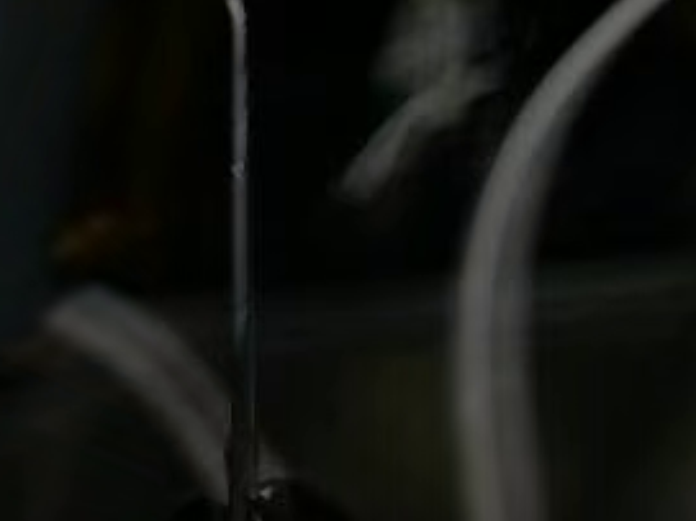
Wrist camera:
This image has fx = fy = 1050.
The depth of the spot at pixel column 65, row 165 is 0.350 metres.
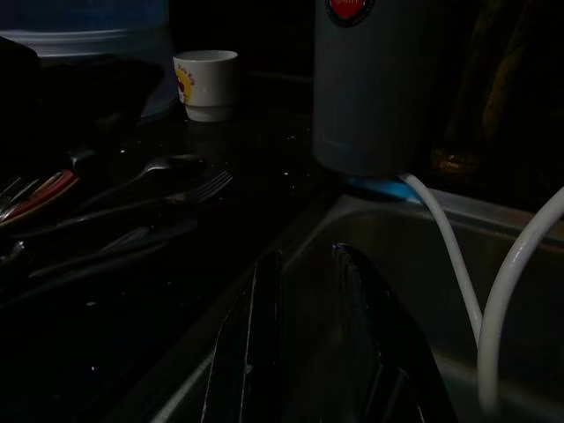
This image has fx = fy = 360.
The depth of the forks located at column 187, row 196 is 0.311 metres.
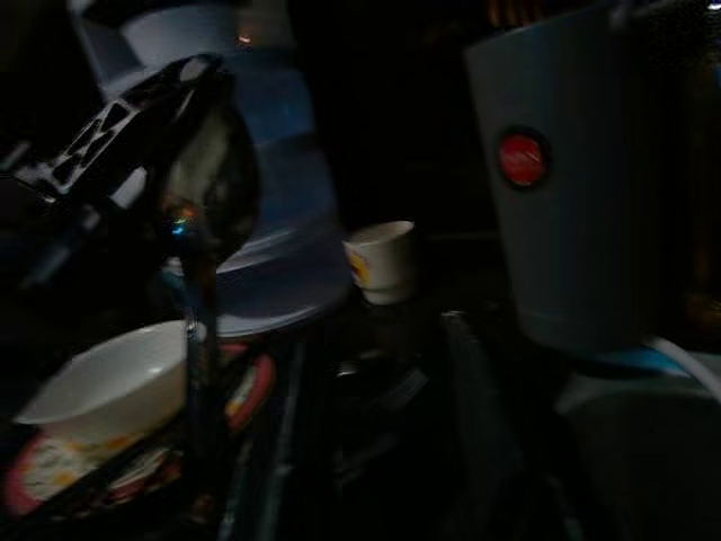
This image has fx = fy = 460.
The depth of the spot at pixel column 527, row 136 is 0.314 metres.
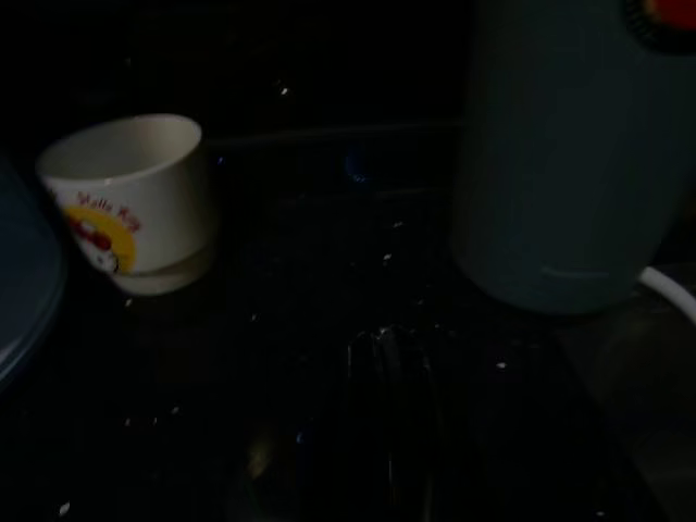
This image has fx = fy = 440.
The depth of the grey flask located at column 566, row 163 is 0.183 metres.
